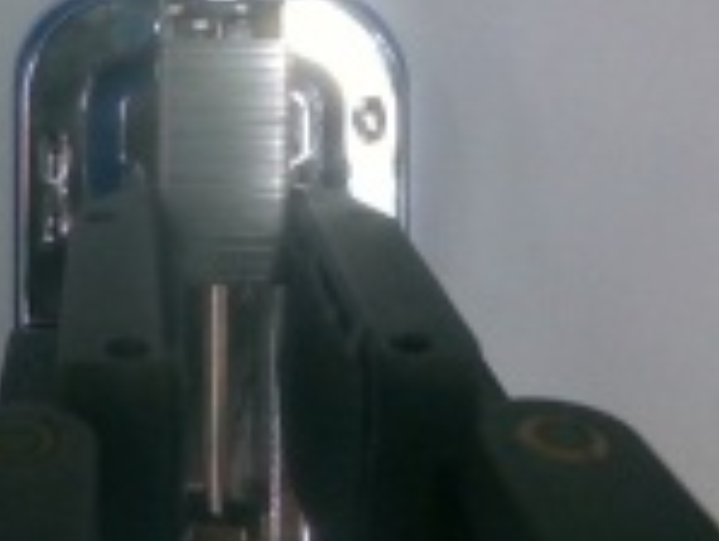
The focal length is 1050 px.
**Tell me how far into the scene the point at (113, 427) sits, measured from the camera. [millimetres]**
approximately 74 millimetres

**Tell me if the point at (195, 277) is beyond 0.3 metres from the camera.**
no

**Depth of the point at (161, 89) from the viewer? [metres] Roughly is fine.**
approximately 0.10 metres

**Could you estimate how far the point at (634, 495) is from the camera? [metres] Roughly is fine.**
approximately 0.07 metres

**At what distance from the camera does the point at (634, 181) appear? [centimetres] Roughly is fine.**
approximately 17 centimetres

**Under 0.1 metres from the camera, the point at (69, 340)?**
yes

